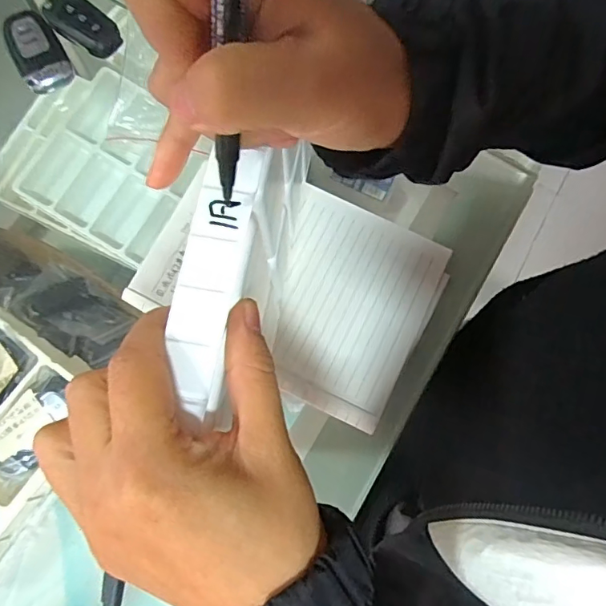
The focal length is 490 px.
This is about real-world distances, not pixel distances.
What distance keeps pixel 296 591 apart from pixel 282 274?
23.1 cm

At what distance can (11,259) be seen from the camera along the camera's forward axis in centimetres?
61.5

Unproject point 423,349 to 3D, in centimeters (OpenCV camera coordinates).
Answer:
(9.5, 3.6, 38.7)

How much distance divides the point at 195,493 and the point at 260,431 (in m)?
0.030

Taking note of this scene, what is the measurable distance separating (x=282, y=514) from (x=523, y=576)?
0.092 metres

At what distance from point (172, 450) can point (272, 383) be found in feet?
0.139

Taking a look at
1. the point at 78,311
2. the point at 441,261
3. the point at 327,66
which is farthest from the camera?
the point at 78,311

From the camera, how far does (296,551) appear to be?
15.5 centimetres

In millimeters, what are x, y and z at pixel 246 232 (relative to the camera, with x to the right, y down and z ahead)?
(-21, -26, 182)

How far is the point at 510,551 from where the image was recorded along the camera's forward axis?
0.181m

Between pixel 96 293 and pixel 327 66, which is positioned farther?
pixel 96 293

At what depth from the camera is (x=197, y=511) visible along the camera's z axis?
0.468ft

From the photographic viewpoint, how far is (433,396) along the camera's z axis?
37.3cm

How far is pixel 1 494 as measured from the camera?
1.004 ft

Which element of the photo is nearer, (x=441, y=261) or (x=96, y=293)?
(x=441, y=261)

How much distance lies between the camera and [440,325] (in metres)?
0.387

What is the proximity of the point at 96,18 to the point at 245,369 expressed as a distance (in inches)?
13.99

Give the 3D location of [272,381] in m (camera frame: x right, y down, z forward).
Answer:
(-0.011, 0.028, 0.174)

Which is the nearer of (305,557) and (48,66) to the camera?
(305,557)

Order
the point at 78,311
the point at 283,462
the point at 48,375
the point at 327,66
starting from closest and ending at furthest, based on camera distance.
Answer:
the point at 327,66 → the point at 283,462 → the point at 48,375 → the point at 78,311

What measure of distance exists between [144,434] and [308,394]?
0.663 ft

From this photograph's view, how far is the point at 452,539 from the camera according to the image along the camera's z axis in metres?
0.207

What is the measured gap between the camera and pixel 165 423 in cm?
14.9
